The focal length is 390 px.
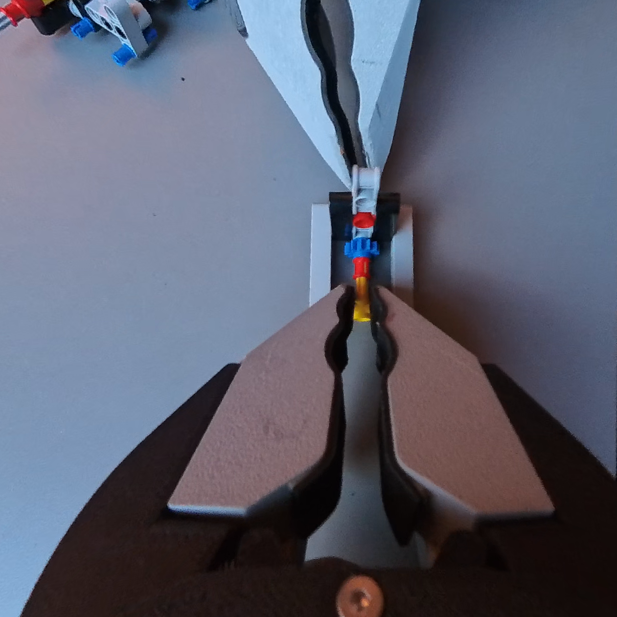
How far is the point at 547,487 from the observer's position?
0.199 ft

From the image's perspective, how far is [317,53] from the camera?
14.2 centimetres

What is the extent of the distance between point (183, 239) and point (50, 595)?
0.446ft

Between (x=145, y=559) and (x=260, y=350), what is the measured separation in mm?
51

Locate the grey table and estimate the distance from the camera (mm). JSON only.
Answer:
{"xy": [98, 264], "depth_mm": 174}

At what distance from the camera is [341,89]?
19.3 centimetres

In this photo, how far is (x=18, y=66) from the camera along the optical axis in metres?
0.21

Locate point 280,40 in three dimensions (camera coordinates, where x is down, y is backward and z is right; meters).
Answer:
(-0.091, -0.143, -0.008)

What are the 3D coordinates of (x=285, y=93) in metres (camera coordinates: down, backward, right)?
(-0.079, -0.152, -0.006)

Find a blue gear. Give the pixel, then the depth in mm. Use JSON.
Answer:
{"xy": [362, 249], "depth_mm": 147}

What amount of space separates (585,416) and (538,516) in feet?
0.34

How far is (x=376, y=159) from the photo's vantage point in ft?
0.51

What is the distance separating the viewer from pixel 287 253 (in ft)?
0.55

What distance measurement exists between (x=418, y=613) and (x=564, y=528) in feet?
0.09

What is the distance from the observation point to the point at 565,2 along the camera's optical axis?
0.20 m

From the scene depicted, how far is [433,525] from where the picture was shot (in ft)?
0.21
